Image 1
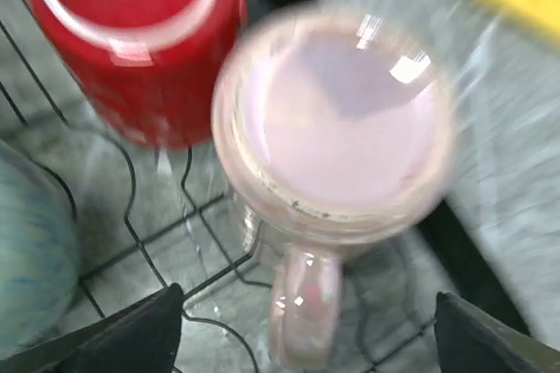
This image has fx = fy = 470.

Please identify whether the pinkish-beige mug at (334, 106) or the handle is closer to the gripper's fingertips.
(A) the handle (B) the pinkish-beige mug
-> A
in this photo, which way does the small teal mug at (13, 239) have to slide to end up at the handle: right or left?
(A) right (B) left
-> A
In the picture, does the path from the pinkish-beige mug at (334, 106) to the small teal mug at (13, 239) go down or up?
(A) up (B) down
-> B
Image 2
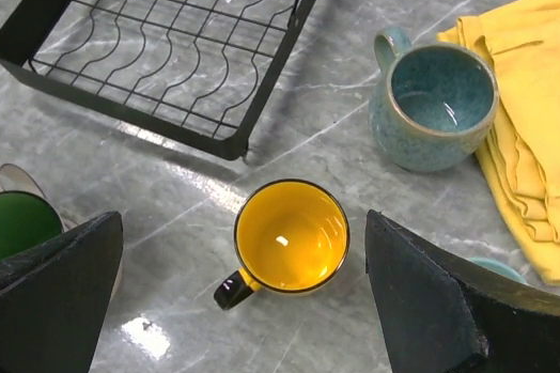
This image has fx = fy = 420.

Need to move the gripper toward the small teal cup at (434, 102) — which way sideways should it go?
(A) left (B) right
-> B
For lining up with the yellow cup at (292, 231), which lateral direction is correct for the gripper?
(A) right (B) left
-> A
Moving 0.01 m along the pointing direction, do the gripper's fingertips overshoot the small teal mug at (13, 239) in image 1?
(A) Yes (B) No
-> B
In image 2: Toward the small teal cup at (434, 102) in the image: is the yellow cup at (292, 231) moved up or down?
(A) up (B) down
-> A
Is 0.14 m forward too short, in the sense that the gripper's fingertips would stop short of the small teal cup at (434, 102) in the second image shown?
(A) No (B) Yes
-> B
